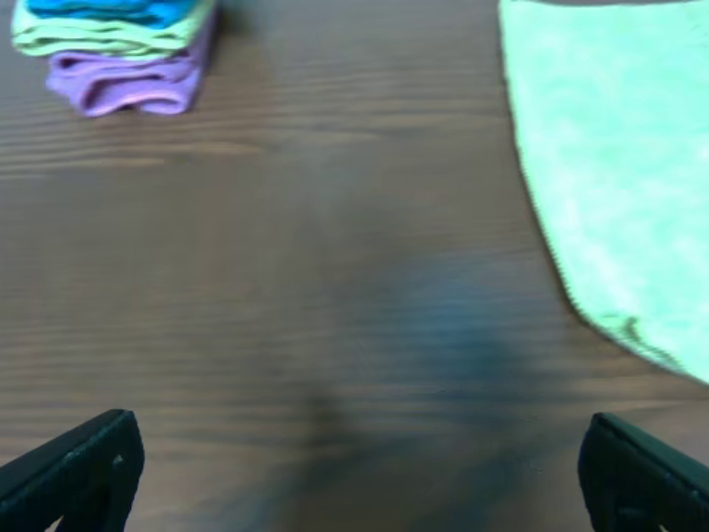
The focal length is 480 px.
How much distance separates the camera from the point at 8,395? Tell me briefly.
Maybe 21.6 cm.
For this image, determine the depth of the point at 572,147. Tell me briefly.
Around 28.1 cm.
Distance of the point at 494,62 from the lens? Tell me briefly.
Looks like 33.4 cm.
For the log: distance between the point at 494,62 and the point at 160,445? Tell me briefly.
Estimated: 31.2 cm.
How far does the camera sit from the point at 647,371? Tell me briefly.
20.1 cm, roughly.
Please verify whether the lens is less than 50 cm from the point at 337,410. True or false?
True
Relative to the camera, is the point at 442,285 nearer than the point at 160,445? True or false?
False
